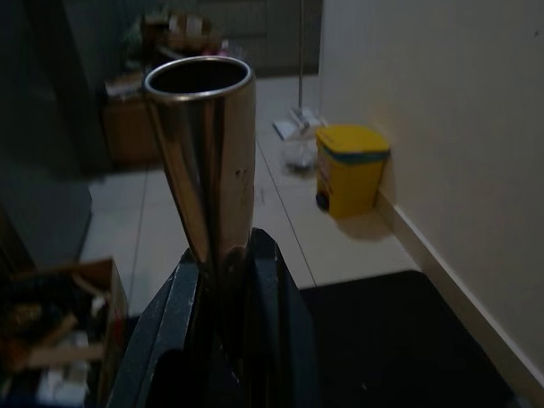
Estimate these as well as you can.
When you look at this photo, can you tell me which of the two, the point at <412, 235> or the point at <450, 236>, is positioned farther away from the camera that took it? the point at <412, 235>
When you look at this photo, can you tell me which of the two, the point at <322, 207> or the point at <420, 246>, is positioned farther away from the camera that took it? the point at <322, 207>
When you look at this photo, can you tell me which of the two, the point at <396, 153> or the point at <21, 51>, is positioned farther away from the camera that took it? the point at <396, 153>
does the camera sit more than 50 inches from the point at <302, 177> yes
